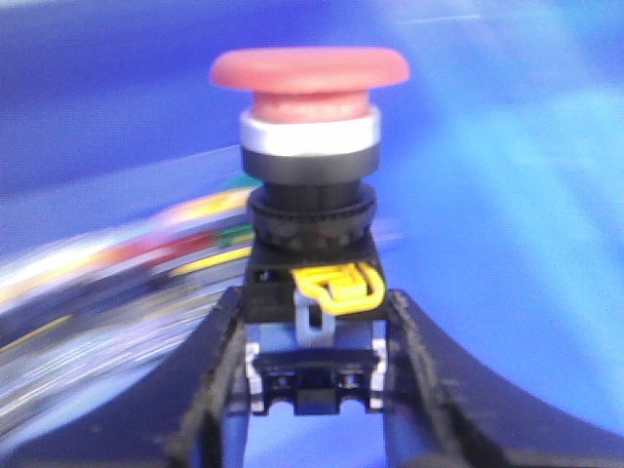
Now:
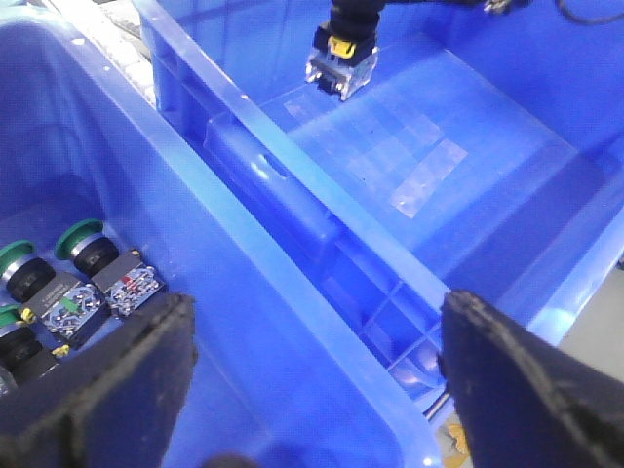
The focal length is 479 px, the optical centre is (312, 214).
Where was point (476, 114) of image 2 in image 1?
out of view
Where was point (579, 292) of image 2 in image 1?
out of view
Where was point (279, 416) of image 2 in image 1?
hidden
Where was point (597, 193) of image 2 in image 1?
out of view
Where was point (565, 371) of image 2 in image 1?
on the gripper
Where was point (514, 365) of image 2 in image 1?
on the gripper
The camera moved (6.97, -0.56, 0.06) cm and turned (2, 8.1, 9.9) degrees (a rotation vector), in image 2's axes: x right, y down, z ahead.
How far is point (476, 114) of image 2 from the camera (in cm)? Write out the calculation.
Match in image 1: out of view, so can't triangulate
Depth by eye ≈ 56.4 cm
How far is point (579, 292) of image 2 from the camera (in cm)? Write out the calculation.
Match in image 1: out of view, so can't triangulate
Depth by eye ≈ 24.5 cm
